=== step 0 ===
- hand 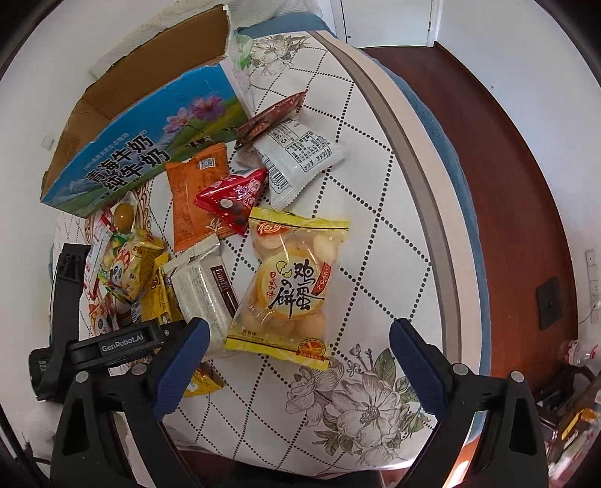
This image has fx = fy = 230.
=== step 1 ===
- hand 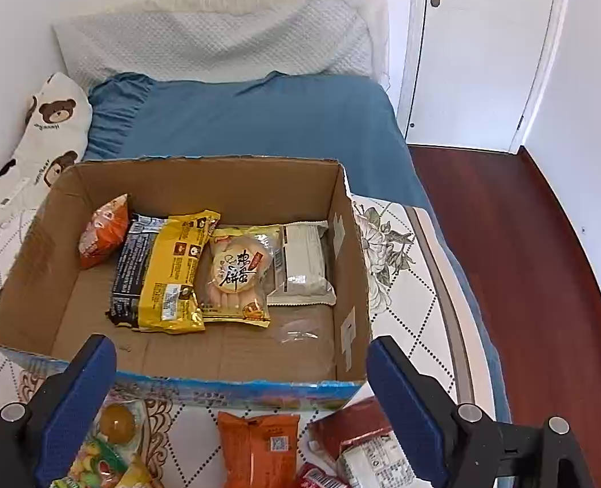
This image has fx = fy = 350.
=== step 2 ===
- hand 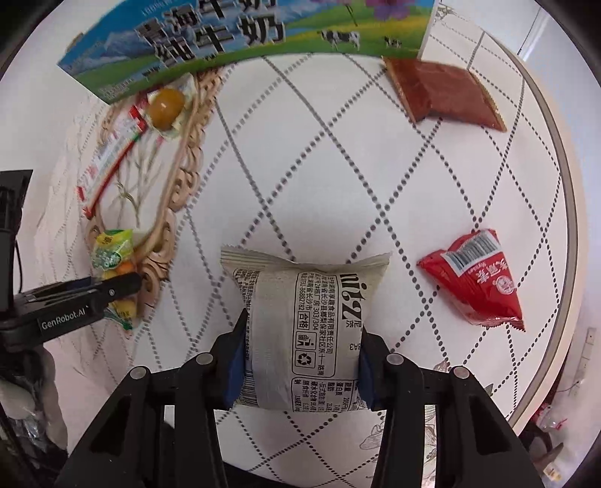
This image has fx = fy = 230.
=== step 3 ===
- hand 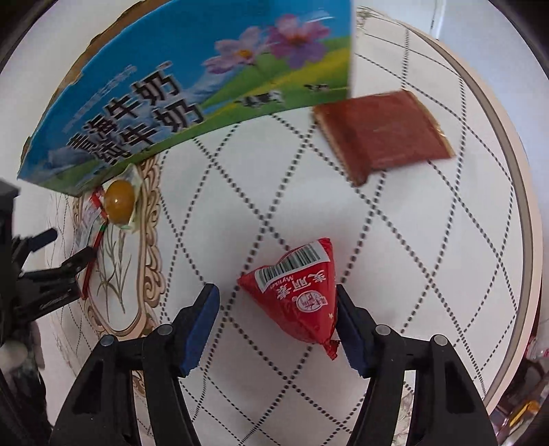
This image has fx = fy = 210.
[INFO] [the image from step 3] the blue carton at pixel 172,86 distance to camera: 98 millimeters
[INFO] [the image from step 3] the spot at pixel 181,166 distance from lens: 164 millimeters
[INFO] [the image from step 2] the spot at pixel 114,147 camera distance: 175 millimeters
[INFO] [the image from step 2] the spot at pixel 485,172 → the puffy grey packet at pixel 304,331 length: 136 millimeters
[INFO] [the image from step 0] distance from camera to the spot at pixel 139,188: 228 millimeters
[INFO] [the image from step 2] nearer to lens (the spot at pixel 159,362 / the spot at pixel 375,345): The spot at pixel 375,345
